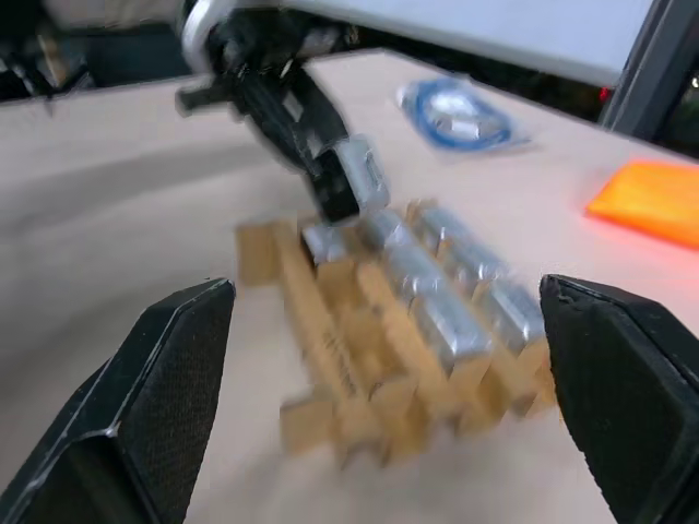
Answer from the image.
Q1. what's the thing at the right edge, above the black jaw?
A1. a bright orange object, partly cut off

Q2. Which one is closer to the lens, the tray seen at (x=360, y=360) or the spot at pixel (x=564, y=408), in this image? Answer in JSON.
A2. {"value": "spot at pixel (x=564, y=408)"}

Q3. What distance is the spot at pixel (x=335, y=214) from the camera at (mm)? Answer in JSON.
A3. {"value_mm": 241}

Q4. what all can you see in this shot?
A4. A cardboard holder with silver blocks in it, a black robot gripper holding another silver block, a bagged blue cable, an orange object, and black gripper jaws at the near edges, all around a pale tabletop.

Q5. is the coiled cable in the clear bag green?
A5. no, it's blue

